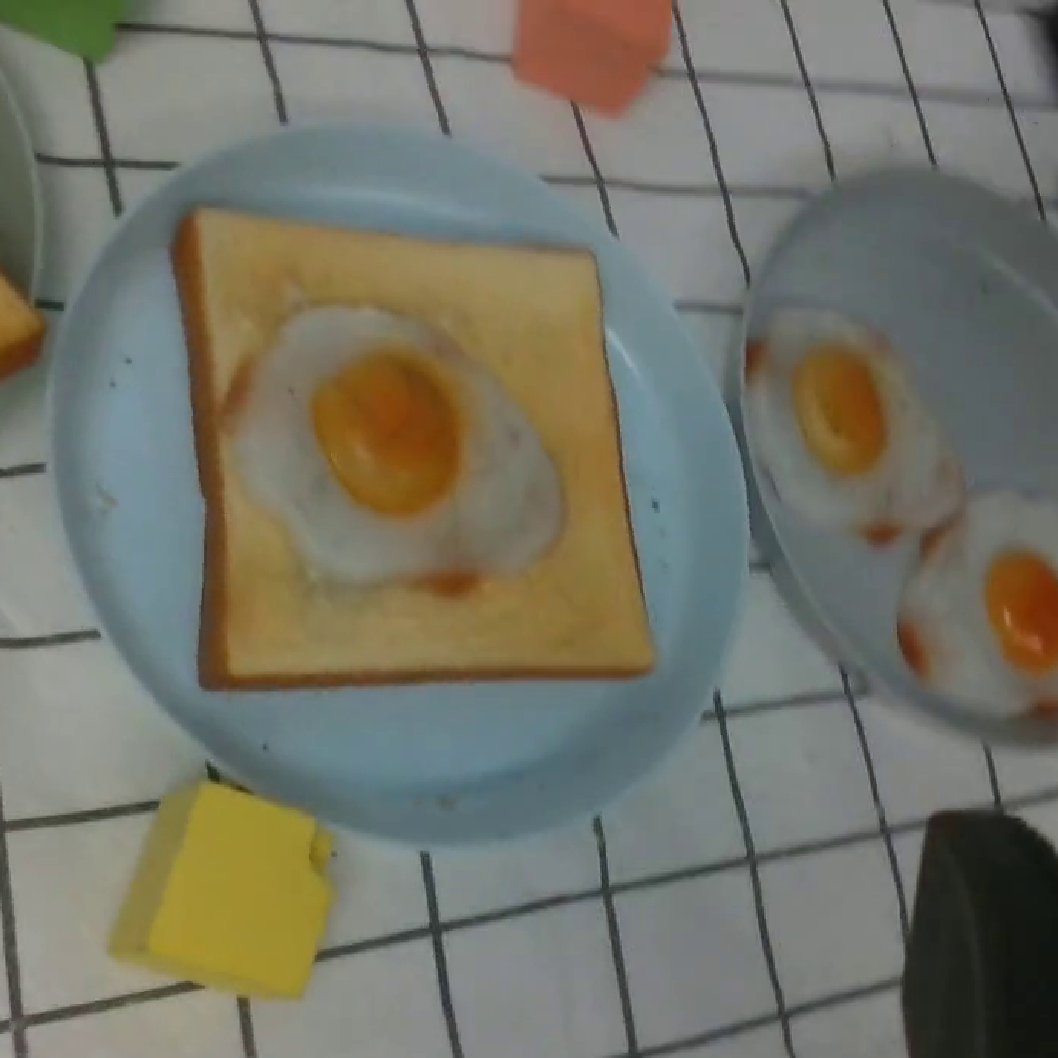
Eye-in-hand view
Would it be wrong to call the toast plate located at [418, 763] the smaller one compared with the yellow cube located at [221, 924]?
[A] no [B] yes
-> B
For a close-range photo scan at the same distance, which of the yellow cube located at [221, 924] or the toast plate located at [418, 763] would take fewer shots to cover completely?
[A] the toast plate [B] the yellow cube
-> B
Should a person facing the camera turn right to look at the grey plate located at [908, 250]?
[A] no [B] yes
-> A
